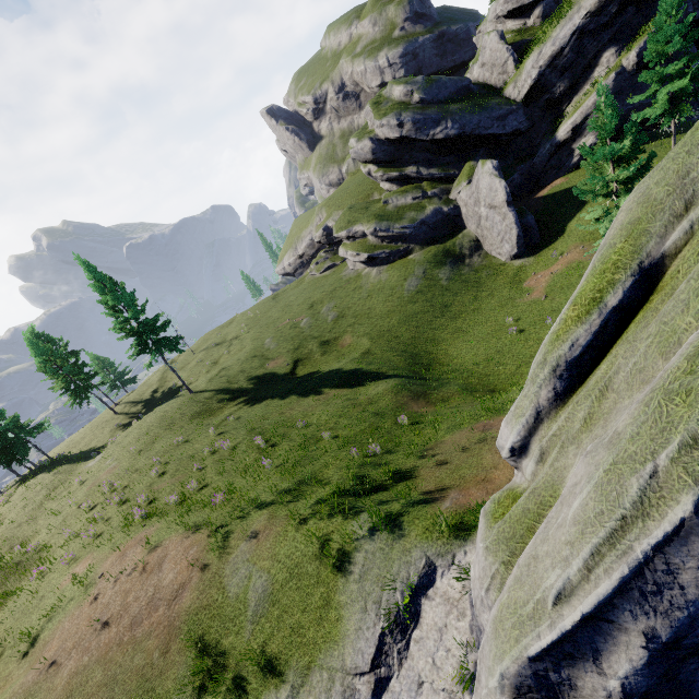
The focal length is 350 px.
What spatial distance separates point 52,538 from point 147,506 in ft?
29.0

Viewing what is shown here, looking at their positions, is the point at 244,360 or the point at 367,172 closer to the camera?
the point at 244,360

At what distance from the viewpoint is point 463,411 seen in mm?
19000

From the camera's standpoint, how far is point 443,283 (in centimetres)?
3419

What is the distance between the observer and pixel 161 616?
1225cm

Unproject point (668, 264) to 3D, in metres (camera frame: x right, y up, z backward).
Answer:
(3.76, 1.00, -4.11)

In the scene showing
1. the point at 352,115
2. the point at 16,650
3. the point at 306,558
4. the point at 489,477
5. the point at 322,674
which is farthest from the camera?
the point at 352,115

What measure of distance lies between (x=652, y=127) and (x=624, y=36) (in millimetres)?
10654

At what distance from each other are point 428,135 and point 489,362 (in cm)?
2507

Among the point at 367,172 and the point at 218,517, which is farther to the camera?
the point at 367,172

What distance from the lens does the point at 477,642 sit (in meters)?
7.31

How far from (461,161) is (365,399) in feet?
98.7

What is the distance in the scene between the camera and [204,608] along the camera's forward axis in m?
11.7

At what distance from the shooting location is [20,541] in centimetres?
2545

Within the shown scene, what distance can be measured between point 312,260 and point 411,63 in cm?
3167

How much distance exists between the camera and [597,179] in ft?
58.3

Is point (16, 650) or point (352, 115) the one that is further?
point (352, 115)

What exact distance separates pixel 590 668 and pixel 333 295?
39.5 m

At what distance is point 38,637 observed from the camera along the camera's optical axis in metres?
14.9

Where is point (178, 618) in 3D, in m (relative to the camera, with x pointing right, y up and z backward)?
(-5.81, -9.15, -11.88)

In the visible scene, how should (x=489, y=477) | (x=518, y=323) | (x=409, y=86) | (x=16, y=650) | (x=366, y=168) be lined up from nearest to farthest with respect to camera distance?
(x=489, y=477), (x=16, y=650), (x=518, y=323), (x=409, y=86), (x=366, y=168)

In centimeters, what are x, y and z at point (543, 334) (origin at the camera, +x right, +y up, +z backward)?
(1298, 99, -2341)

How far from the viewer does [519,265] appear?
1241 inches
